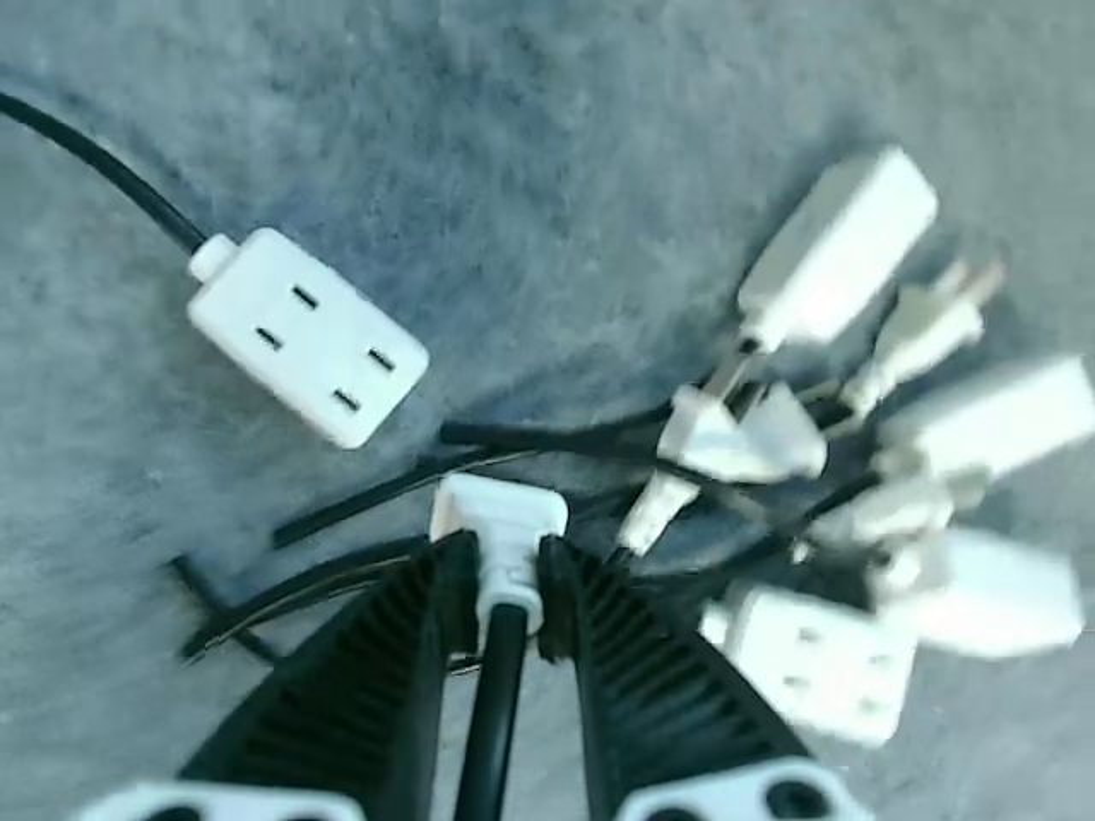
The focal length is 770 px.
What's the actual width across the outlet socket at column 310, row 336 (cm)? It's about 3 cm across.
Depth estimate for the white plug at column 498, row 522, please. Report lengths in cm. About 14 cm.
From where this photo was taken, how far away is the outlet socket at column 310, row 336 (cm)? I'd estimate 17 cm.
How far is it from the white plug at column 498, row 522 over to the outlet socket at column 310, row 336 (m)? I'd say 0.07 m.
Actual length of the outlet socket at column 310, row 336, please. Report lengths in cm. Looks like 6 cm.
